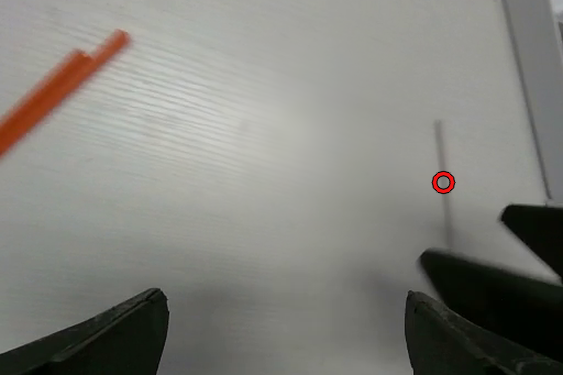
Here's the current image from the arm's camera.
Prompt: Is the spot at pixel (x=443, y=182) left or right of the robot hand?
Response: right

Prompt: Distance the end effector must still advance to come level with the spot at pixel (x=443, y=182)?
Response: 0.162 metres

